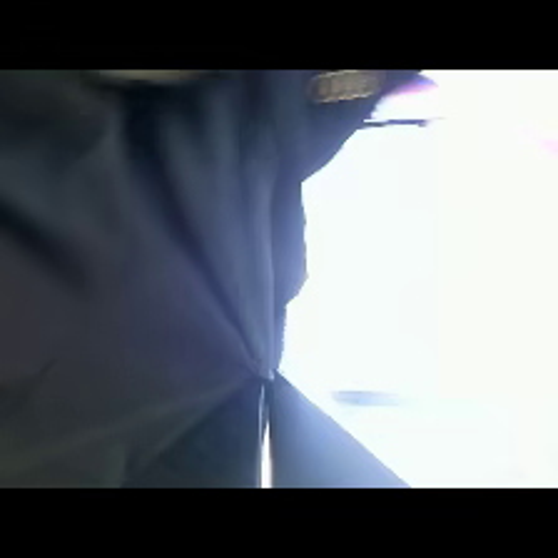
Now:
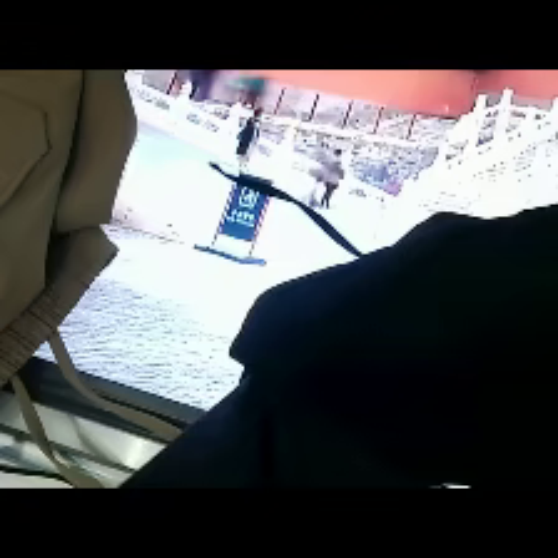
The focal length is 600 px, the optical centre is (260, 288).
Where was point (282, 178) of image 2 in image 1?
[306, 380]
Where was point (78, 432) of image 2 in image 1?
out of view
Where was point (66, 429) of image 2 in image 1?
out of view
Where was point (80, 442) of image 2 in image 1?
out of view
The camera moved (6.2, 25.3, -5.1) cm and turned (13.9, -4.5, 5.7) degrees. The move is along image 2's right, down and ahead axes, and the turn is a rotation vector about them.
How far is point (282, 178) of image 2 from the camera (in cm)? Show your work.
Same point in image 1: (306, 380)
Lens distortion: small
Without the rotation = (306, 380) rotated by (-13.9, 4.5, -5.7) degrees = (376, 532)
Shift in y = 532 − 178 = 354 px
Pixels from centre = 532 − 288 = 244 px
Depth = (focal length × move down − pixels from centre × move ahead) / shift = (600 × 25.3 − 244 × (-5.1)) / 354 = (15180 − (-1244.4)) / 354 = 16424.4 / 354 = 46.4 cm
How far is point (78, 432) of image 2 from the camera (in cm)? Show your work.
Same point in image 1: out of view, so can't triangulate
Depth by eye ≈ 46.9 cm
